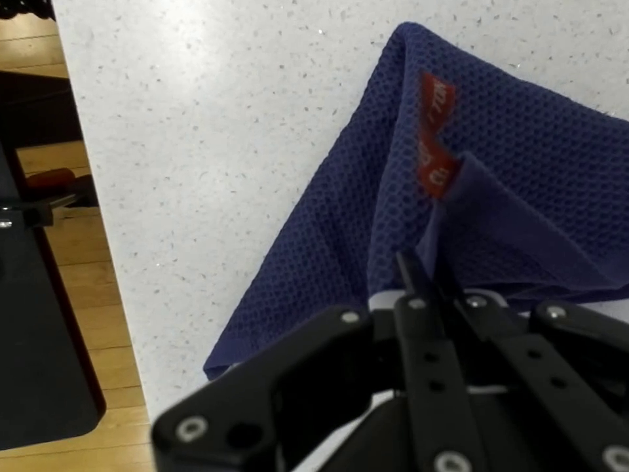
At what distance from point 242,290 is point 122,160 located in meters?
0.104

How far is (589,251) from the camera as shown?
0.823ft

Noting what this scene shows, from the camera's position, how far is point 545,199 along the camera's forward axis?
0.249 m

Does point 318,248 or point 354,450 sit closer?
point 354,450

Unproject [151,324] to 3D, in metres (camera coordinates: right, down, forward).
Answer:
(-0.103, 0.056, 0.308)

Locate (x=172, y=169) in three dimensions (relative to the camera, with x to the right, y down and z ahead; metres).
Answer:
(-0.083, -0.039, 0.283)

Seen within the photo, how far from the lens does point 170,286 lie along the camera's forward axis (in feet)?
0.989

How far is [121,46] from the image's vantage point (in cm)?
26.6

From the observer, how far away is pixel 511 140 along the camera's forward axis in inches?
9.42

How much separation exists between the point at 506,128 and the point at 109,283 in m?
1.174

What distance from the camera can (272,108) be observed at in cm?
27.2

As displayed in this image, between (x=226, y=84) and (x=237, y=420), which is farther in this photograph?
(x=226, y=84)

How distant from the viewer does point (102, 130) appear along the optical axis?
0.278 meters

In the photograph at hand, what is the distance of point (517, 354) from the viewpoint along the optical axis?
0.095 meters

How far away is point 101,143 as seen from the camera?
0.917ft

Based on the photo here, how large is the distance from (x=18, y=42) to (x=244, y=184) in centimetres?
108.6

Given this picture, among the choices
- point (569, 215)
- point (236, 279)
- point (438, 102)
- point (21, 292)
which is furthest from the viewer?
point (21, 292)

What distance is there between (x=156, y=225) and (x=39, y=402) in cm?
23.5

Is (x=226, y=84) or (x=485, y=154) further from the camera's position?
(x=226, y=84)

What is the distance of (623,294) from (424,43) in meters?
0.199

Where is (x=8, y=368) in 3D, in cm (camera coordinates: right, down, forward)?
(-25.2, 10.9, 40.6)

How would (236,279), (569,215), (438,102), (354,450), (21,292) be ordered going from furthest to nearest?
1. (21,292)
2. (236,279)
3. (569,215)
4. (438,102)
5. (354,450)

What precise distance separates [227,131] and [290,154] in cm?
3.8
